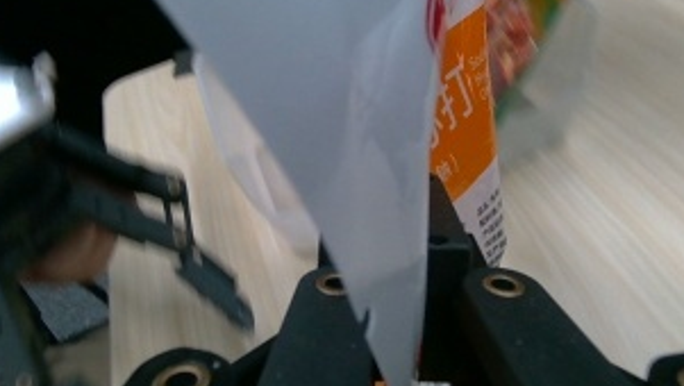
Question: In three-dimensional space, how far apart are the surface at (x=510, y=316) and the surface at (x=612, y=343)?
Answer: roughly 23.0 centimetres

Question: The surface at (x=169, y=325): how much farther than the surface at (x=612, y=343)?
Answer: About 5.6 centimetres further away.

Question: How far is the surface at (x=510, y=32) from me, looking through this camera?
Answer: Roughly 29.4 centimetres from the viewpoint.

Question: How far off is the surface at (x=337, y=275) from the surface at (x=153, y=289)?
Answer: It comes to 28.7 centimetres.

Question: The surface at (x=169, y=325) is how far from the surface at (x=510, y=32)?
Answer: They're about 27.7 centimetres apart.

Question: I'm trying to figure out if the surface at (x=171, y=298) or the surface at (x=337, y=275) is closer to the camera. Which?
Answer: Going with the surface at (x=337, y=275).

